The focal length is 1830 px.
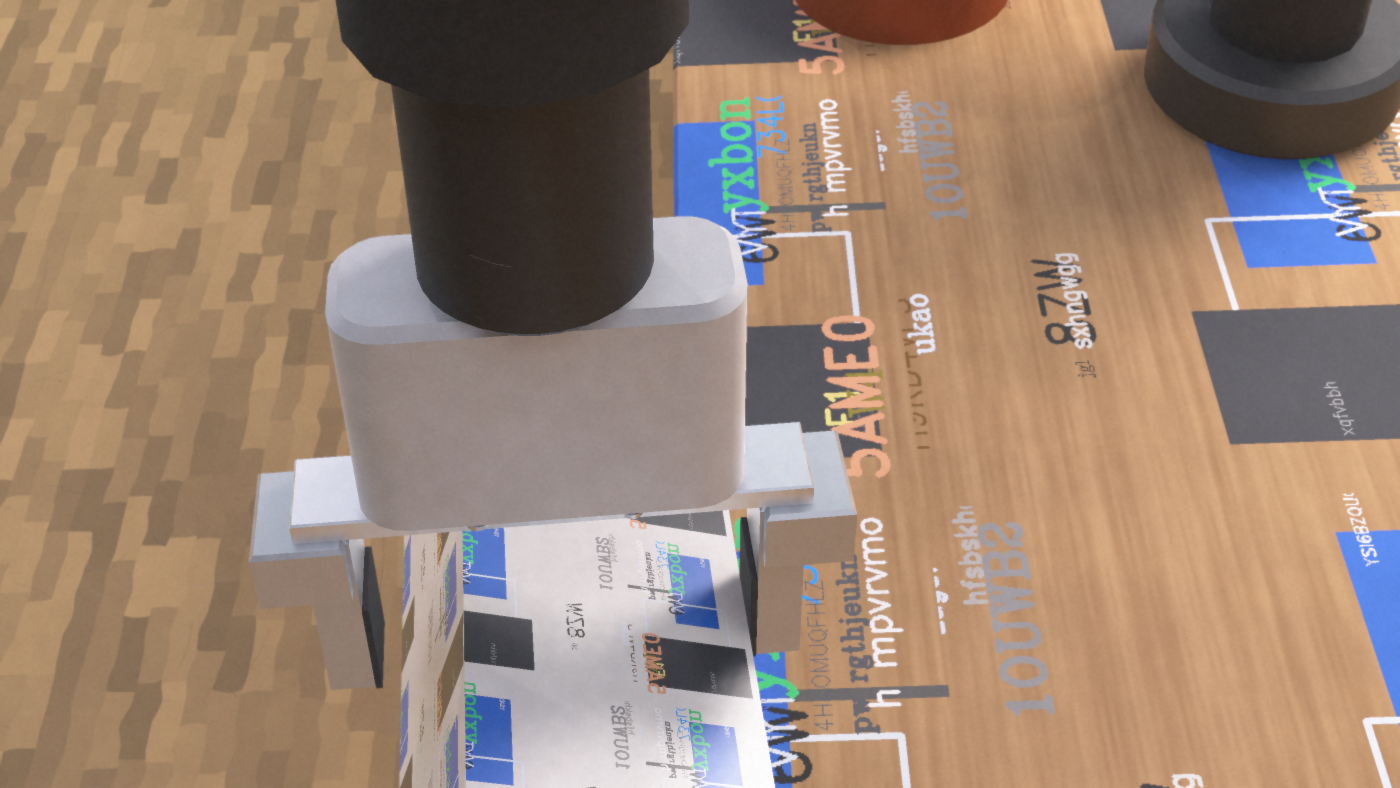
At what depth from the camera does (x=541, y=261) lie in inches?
13.53

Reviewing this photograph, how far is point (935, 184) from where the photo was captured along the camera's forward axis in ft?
2.494

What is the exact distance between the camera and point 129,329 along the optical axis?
5.462 ft

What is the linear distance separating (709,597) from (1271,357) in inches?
12.66

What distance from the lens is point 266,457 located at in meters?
1.548

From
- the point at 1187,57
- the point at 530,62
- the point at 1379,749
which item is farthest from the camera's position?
the point at 1187,57

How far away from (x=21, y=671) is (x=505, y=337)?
3.823 feet

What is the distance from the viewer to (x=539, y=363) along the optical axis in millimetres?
369

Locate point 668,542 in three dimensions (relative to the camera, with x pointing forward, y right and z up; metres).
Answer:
(0.458, -0.008, -0.037)

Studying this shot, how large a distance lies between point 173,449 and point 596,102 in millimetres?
1308

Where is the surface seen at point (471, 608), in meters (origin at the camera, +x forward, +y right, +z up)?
(0.421, -0.052, -0.049)

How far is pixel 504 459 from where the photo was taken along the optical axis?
1.265 feet

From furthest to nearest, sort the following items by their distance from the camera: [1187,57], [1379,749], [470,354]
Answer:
1. [1187,57]
2. [1379,749]
3. [470,354]

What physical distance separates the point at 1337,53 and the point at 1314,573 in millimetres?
251

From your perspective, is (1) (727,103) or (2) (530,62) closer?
(2) (530,62)

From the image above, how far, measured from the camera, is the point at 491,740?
0.394m

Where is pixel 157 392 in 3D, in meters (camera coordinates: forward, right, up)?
(1.607, -0.476, 0.001)

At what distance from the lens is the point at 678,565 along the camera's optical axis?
0.453 m

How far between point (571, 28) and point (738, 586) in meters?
0.188

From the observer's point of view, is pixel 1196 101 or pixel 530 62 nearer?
pixel 530 62

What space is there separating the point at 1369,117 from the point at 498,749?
516 millimetres

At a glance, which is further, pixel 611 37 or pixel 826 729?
pixel 826 729

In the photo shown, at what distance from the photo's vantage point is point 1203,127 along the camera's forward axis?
0.765 m
